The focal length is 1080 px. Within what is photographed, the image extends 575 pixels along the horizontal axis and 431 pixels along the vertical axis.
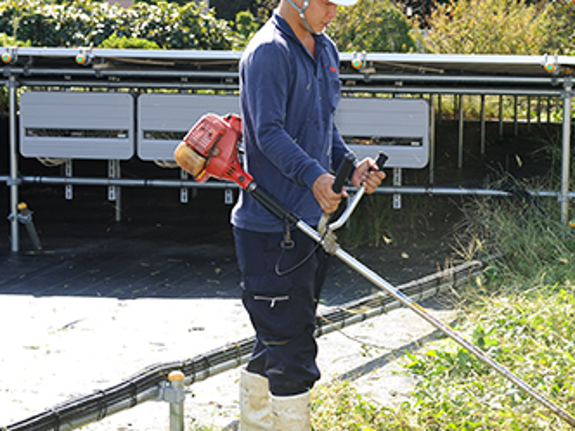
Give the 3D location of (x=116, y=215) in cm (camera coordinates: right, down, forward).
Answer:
(-195, 0, 1270)

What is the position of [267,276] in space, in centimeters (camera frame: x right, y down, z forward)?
(-9, 27, 479)

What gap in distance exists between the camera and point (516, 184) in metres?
10.6

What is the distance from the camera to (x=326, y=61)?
5.01 metres

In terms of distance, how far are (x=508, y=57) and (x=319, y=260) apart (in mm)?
4981

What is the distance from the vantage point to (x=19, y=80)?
11.5 metres

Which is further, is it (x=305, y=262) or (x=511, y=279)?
(x=511, y=279)

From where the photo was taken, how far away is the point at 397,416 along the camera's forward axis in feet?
17.6

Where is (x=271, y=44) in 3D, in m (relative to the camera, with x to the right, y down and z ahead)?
(-0.07, -0.74, 4.69)

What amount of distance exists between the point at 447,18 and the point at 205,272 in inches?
603

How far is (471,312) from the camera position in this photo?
24.4ft

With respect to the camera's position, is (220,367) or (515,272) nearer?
(220,367)

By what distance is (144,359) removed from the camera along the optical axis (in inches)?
281

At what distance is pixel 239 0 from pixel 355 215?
4326 centimetres

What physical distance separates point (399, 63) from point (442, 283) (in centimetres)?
273

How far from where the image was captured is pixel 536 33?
21804mm

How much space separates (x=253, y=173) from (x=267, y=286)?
1.68 feet

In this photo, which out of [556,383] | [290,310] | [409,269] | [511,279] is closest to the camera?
[290,310]

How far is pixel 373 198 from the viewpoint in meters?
12.0

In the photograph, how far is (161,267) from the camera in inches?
408

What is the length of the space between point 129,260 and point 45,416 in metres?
5.98

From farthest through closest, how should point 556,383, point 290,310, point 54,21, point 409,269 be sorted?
point 54,21 > point 409,269 > point 556,383 > point 290,310

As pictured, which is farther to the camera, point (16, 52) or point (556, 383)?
point (16, 52)
